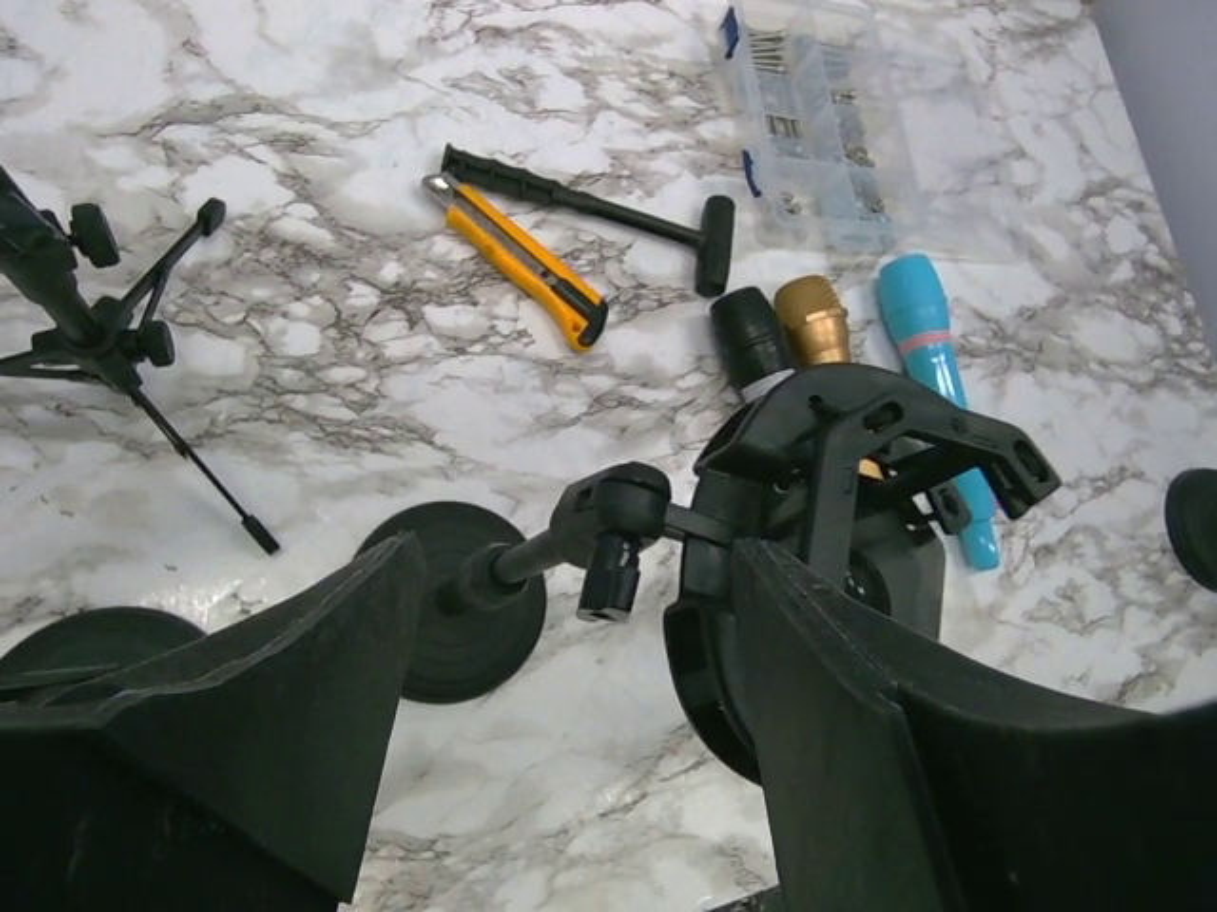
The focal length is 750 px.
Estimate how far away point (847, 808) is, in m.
0.08
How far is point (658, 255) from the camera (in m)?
0.52
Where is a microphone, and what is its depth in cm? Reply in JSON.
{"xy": [915, 308], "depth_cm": 54.1}
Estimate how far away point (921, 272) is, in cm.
54.5
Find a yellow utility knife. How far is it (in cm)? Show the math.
Pixel: (539, 274)
Edges: (437, 173), (600, 335)
Apparent span = √((600 − 437)² + (335 − 173)²) = 230 px
Physical span ≈ 14.3 cm
Distance from the camera = focal length × physical span ÷ apparent span = 750 × 14.3 ÷ 230 = 46.6 cm
